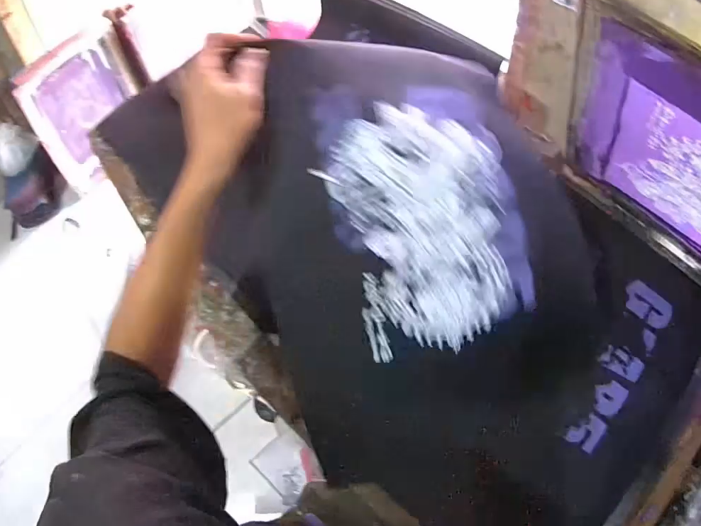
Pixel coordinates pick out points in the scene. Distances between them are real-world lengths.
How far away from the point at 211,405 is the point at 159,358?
2.563ft

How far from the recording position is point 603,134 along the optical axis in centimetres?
41.3

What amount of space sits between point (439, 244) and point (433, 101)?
6.29 inches

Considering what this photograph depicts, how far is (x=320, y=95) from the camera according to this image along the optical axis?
1.375 ft

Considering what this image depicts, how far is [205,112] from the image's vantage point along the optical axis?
14.36 inches

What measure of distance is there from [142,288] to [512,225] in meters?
0.37

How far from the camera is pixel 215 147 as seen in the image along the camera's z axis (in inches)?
14.57

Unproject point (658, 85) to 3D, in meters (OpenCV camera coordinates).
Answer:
(0.244, -0.134, 0.261)

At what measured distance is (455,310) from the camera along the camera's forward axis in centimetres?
44.8

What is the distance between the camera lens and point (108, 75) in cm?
134.2

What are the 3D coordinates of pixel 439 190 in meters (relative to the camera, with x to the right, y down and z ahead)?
(0.089, -0.072, 0.424)

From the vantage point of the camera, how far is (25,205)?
1396 mm

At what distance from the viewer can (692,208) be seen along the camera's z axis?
0.39 metres

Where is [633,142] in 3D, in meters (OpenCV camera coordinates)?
(0.299, -0.120, 0.378)

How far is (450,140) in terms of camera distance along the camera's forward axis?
0.44 meters
